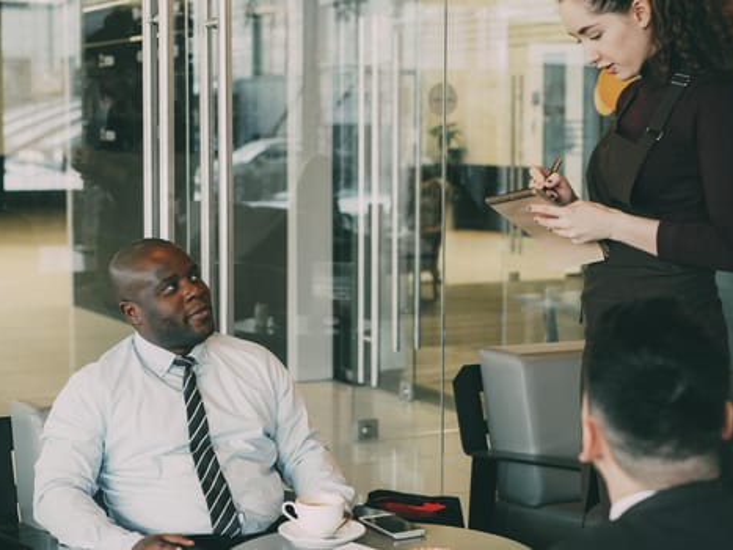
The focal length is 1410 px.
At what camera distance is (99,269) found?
5.31m

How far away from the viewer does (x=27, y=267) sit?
17.1 feet

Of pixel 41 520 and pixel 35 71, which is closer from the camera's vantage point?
pixel 41 520

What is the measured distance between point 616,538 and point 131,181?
11.9 ft

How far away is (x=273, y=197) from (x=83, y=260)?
0.92m

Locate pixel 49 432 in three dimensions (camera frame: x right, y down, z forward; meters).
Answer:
(-0.82, 0.41, 3.65)

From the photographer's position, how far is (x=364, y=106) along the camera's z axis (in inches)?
244

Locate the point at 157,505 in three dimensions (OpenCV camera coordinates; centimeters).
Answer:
(-54, 59, 365)

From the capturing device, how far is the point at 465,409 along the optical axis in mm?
5012

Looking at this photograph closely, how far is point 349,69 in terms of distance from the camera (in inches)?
242

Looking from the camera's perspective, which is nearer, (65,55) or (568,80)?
(65,55)

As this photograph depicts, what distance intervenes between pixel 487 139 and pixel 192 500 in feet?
11.3

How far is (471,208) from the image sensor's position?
22.1 feet

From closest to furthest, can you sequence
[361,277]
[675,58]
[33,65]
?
[675,58] < [33,65] < [361,277]

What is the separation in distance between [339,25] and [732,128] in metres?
3.15

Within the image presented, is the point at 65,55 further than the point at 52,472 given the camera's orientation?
Yes

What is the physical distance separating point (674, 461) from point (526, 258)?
5.10 metres

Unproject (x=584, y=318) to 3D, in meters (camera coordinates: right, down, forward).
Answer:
(0.52, 0.10, 3.37)

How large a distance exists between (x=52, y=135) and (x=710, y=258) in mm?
2819

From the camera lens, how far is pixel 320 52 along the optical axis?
601 centimetres

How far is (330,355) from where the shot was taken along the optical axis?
623cm

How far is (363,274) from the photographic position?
6348 millimetres

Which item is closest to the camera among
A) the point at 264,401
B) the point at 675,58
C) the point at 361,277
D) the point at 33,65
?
the point at 675,58
